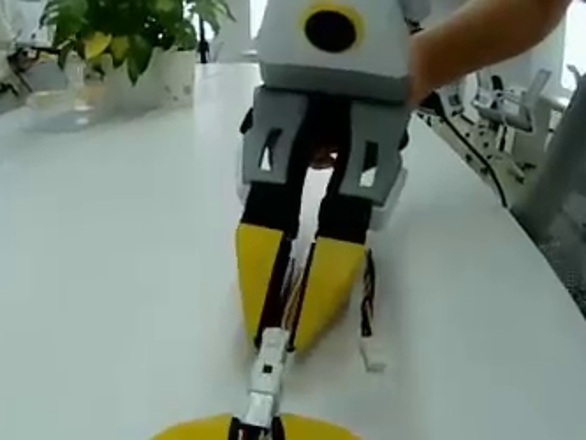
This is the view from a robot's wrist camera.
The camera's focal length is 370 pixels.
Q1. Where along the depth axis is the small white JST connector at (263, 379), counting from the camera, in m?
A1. About 0.132 metres.

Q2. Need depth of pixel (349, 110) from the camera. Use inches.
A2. About 7.6 inches.

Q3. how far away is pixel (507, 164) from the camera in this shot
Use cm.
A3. About 290.9 centimetres.

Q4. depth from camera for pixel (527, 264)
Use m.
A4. About 0.243 metres.

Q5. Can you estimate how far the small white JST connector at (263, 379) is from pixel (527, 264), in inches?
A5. About 8.8 inches.

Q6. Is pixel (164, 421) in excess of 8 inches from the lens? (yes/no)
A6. No.

